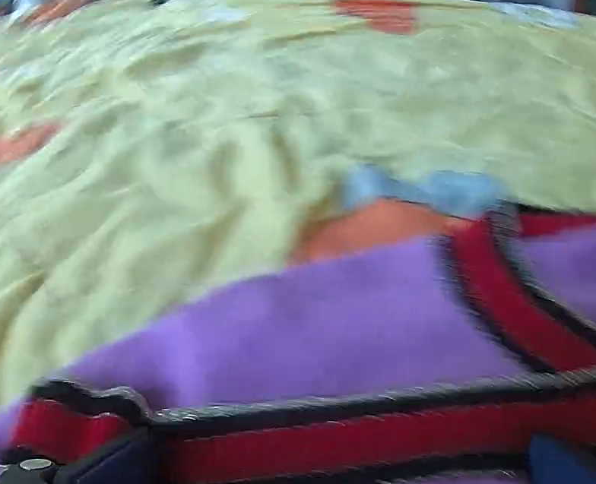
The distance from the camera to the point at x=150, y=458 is 4.9 in.
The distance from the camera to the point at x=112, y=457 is 4.3 in.
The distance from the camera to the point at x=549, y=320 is 6.8 in.
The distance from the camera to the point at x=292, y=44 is 17.5 in.
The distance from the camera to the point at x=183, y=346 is 6.6 in.
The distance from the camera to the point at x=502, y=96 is 13.9 in.
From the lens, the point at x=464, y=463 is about 5.0 in away.
